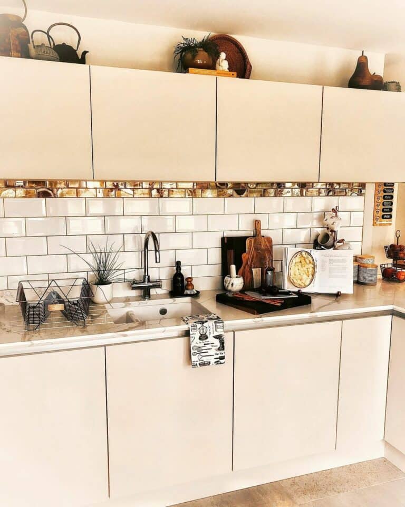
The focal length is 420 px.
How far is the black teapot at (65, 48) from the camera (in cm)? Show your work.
Edges: (59, 22), (78, 64)
Physical span ~ 22.4 cm
Span in the image = sqrt((78 - 59)**2 + (64 - 22)**2) = 46 px
Depth = focal length * physical span / span in the image = 420 * 22.4 / 46 = 204.5 cm
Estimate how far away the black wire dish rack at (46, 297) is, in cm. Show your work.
Edges: (16, 301), (91, 297)
Physical span ~ 37.4 cm
Span in the image = sqrt((91 - 16)**2 + (301 - 297)**2) = 75 px
Depth = focal length * physical span / span in the image = 420 * 37.4 / 75 = 209.4 cm
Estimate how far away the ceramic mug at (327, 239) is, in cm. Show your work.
Edges: (326, 230), (326, 248)
Physical span ~ 12.6 cm
Span in the image = 248 - 230 = 18 px
Depth = focal length * physical span / span in the image = 420 * 12.6 / 18 = 294.0 cm
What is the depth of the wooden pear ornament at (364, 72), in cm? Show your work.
Edges: (363, 51), (363, 89)
Physical span ~ 23.0 cm
Span in the image = 89 - 51 = 38 px
Depth = focal length * physical span / span in the image = 420 * 23.0 / 38 = 254.2 cm
